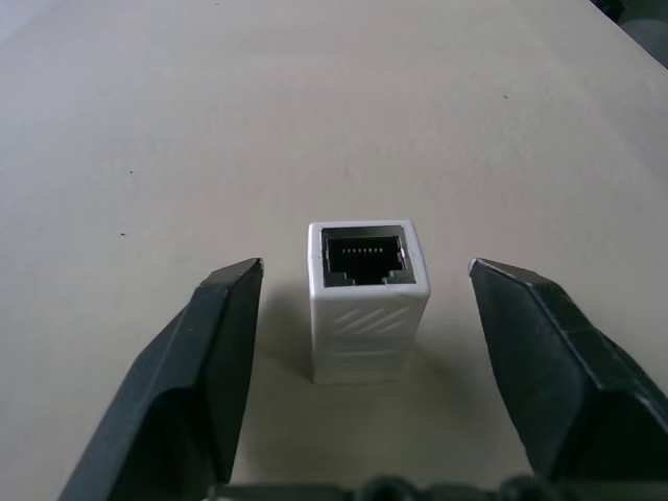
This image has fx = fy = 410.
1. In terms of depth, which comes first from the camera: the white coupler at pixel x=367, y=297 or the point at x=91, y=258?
The white coupler at pixel x=367, y=297
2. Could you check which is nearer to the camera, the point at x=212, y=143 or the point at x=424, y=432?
The point at x=424, y=432
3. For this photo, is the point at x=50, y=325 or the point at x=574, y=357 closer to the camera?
The point at x=574, y=357
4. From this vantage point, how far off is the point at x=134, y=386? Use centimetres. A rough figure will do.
About 6 centimeters
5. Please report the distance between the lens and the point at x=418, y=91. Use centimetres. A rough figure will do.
About 18 centimeters
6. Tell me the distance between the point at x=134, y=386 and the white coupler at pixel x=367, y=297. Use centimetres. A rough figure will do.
About 4 centimeters
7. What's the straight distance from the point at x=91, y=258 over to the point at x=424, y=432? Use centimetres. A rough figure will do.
About 10 centimeters
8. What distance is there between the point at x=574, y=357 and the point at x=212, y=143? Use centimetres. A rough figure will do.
About 13 centimeters
